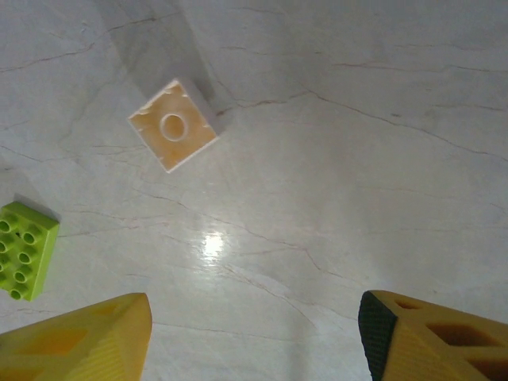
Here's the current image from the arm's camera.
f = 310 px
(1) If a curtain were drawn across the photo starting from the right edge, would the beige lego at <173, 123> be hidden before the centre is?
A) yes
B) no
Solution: B)
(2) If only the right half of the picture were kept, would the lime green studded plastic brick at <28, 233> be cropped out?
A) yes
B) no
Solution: A)
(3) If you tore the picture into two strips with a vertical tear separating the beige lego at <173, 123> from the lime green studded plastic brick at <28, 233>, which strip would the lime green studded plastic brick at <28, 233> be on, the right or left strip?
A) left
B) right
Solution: A)
